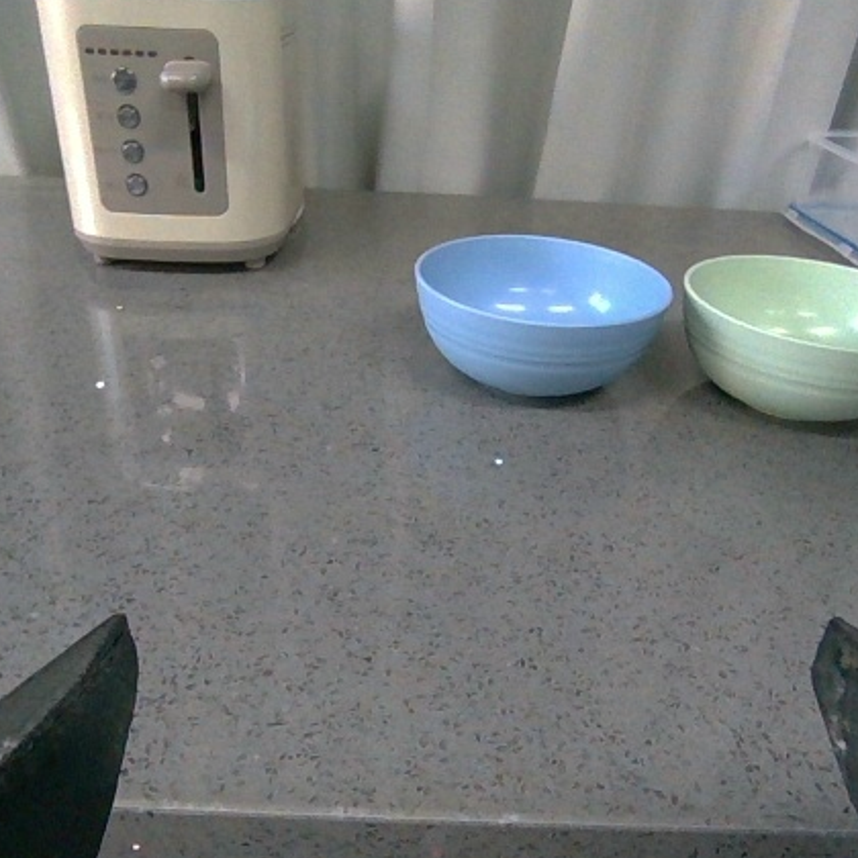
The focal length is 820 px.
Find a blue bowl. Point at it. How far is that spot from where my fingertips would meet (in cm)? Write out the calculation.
Where the fingertips would meet: at (463, 647), depth ≈ 10.2 cm
Blue bowl: at (499, 329), depth ≈ 37.7 cm
Forward = object depth − fingertip depth = 37.7 − 10.2 = 27.5 cm
Right of the fingertips ≈ 4.1 cm
Down from the fingertips ≈ -8.9 cm
Distance = √(forward² + right² + down²) = √(27.5² + 4.1² + (-8.9)²) = 29.2 cm
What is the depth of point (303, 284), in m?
0.563
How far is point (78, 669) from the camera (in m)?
0.086
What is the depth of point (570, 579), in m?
0.307
